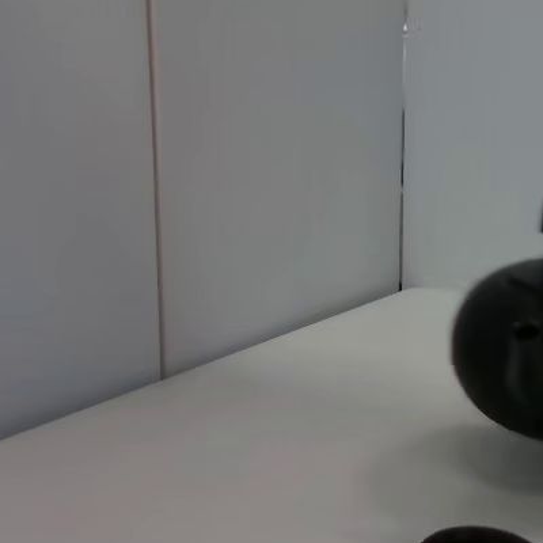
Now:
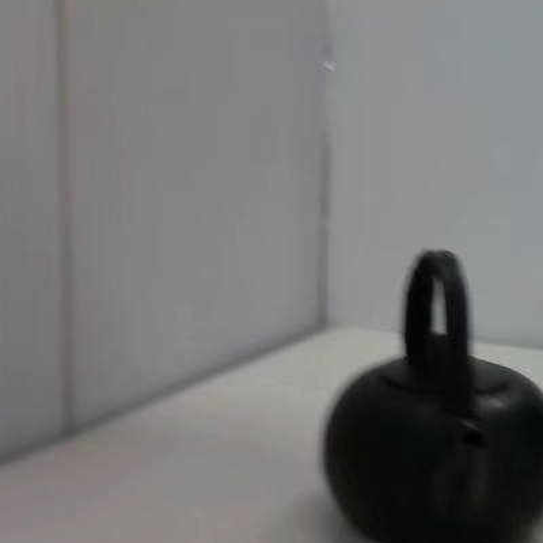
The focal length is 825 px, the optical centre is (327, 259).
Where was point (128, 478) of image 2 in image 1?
[217, 417]
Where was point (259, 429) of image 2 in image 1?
[339, 377]
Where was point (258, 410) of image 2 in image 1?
[337, 361]
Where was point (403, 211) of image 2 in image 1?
[480, 171]
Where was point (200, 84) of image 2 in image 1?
[280, 48]
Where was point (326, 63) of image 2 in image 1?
[402, 27]
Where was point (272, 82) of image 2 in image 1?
[349, 45]
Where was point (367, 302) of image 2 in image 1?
[443, 262]
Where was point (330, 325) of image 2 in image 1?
[407, 285]
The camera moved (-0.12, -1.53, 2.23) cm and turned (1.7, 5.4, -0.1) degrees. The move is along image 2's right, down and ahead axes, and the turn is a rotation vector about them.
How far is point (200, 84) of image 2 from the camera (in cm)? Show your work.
In image 1: (280, 48)
Lens distortion: small
Corrected for the turn = (280, 48) rotated by (-1.7, -5.4, 0.1) degrees = (202, 72)
Parallax in y = 72 - 84 = -12 px
Pixels from centre = 72 - 259 = -187 px
Depth = (focal length * move down - pixels from centre * move ahead) / parallax = (825 * (-1.53) - (-187) * 2.23) / (-12) = (-1262.25 - (-417.01)) / (-12) = -845.24 / (-12) = 70.4 cm
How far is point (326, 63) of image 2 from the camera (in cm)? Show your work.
In image 1: (402, 27)
Lens distortion: small
Corrected for the turn = (402, 27) rotated by (-1.7, -5.4, 0.1) degrees = (324, 54)
Parallax in y = 54 - 63 = -9 px, too small to triangulate
Estimated depth ~ 92.4 cm
